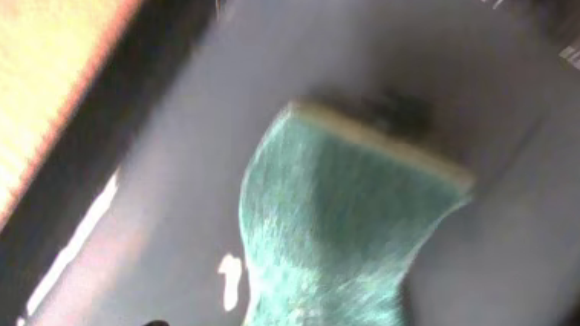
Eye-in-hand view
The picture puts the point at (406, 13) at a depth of 6.9 inches.
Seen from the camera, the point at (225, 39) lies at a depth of 7.5 inches.
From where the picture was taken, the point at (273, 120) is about 7.4 inches away.
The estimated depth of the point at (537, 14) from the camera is 6.5 inches.
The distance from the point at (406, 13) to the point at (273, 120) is 2.4 inches.
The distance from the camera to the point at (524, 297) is 6.9 inches.
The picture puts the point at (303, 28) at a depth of 7.2 inches.
